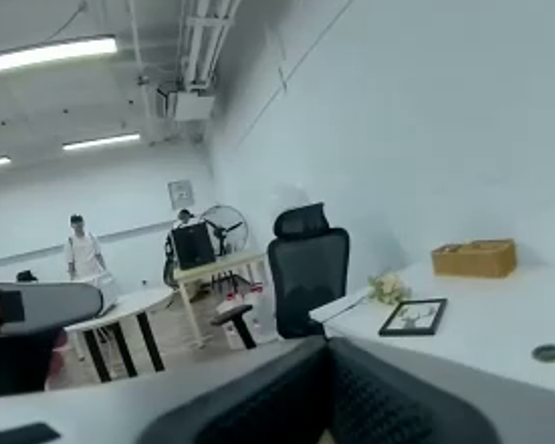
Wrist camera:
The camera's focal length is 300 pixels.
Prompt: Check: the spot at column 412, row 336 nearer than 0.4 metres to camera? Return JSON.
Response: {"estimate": false}

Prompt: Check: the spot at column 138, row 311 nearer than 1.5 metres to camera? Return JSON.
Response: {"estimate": false}

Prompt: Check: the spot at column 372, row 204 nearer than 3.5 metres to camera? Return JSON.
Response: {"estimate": true}

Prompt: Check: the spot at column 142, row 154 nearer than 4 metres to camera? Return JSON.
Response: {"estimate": false}

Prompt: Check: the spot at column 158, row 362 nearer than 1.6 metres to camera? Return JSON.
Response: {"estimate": false}

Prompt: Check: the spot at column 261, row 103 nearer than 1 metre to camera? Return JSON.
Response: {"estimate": false}

